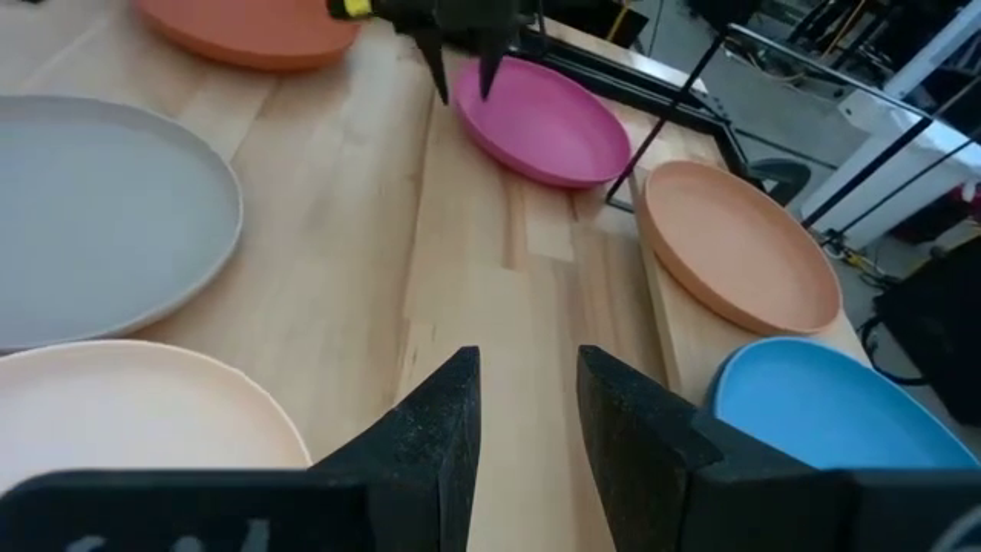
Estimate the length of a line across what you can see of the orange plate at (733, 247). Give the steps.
Physical size ≈ 18.3 cm
Opposite edges: (649, 180), (828, 324)
Size in pixels = √((828 - 649)² + (324 - 180)²) = 230 px
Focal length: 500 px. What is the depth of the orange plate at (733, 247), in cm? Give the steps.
Distance = focal length · physical size / size in pixels = 500 · 18.3 / 230 = 39.8 cm
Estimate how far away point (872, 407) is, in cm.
34.2
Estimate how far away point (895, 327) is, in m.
2.036
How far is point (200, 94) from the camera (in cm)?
38.1
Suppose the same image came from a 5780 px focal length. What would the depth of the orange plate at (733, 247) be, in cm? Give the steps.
Distance = focal length · physical size / size in pixels = 5780 · 18.3 / 230 = 459.9 cm
